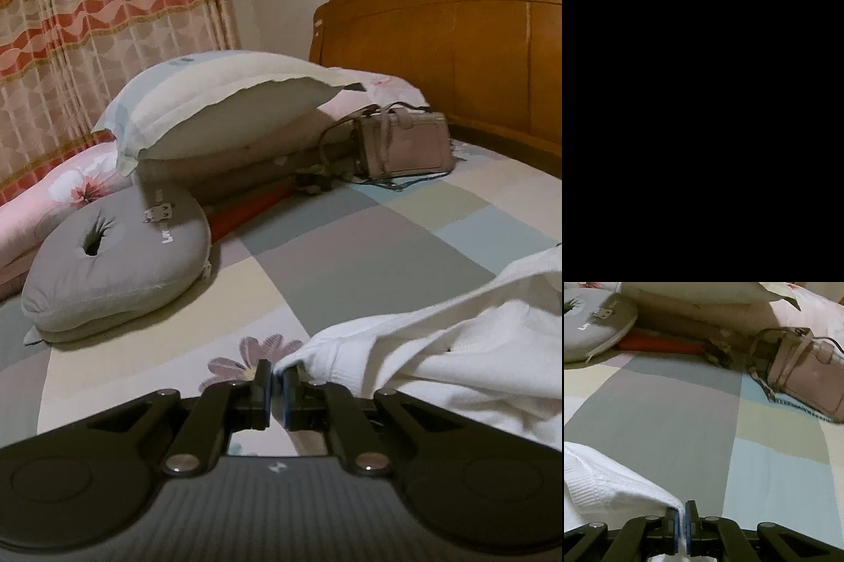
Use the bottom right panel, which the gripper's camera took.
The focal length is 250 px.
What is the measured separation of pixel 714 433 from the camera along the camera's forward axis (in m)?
0.380

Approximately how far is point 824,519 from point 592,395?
0.399 meters

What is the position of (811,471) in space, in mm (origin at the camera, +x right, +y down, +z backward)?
(166, 72, -363)

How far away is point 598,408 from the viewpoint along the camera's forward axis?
1.213 ft

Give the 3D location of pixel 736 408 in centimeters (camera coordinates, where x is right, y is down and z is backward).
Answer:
(5.8, -2.5, -45.1)

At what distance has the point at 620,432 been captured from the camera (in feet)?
1.112

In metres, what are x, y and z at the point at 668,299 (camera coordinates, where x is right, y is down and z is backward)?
(-0.082, -0.310, -0.589)

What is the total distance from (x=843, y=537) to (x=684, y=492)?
21.8cm

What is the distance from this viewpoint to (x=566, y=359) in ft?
1.474

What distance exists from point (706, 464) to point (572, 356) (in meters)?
0.347

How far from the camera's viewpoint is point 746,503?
290mm

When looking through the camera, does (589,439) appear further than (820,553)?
Yes

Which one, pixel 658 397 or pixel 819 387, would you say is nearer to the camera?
pixel 658 397

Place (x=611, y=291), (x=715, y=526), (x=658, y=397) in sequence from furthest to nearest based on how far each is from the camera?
1. (x=611, y=291)
2. (x=658, y=397)
3. (x=715, y=526)

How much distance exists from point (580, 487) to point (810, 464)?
13.45 inches

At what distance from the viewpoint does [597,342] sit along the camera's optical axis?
46.9cm

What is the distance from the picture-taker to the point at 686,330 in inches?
25.72

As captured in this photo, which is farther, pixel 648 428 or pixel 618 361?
pixel 618 361

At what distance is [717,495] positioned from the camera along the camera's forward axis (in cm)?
29.1

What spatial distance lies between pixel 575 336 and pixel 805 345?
1.545 feet

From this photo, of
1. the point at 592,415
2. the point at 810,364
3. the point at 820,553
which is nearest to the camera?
the point at 820,553

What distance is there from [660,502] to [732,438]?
0.262 meters

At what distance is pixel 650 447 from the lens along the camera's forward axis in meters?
0.328
